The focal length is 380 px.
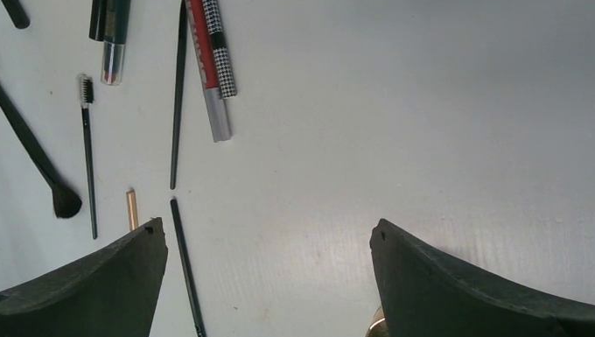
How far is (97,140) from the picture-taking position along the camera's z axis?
1.193ft

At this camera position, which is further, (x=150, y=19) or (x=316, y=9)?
(x=150, y=19)

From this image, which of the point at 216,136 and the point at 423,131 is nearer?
the point at 423,131

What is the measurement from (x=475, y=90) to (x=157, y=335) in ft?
1.256

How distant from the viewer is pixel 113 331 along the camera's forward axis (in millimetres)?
93

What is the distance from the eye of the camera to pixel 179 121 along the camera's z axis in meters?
0.307

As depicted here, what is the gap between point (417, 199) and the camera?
0.236 m

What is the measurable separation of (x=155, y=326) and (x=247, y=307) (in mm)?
139

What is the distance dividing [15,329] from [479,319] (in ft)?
0.272

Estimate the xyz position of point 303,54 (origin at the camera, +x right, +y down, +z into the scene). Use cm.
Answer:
(0.3, -7.3, 24.8)

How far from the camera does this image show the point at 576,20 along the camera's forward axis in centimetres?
18.4

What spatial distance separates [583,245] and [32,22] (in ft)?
1.600

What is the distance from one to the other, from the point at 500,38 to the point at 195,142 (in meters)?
0.220

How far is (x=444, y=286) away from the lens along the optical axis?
3.50 inches

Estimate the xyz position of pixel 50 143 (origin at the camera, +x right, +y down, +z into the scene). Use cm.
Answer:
(-27.7, -2.9, 40.3)

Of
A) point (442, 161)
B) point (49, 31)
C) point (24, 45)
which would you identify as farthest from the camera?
point (24, 45)

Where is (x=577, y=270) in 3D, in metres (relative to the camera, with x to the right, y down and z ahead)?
(0.148, 0.054, 0.206)

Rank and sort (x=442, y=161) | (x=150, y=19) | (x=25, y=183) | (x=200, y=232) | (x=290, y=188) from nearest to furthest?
(x=442, y=161)
(x=290, y=188)
(x=150, y=19)
(x=200, y=232)
(x=25, y=183)

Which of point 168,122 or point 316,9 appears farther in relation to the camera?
point 168,122

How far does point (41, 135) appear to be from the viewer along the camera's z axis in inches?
16.01

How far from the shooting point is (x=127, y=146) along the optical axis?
346 millimetres

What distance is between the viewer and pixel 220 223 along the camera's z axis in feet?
1.034

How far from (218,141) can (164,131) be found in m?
0.068
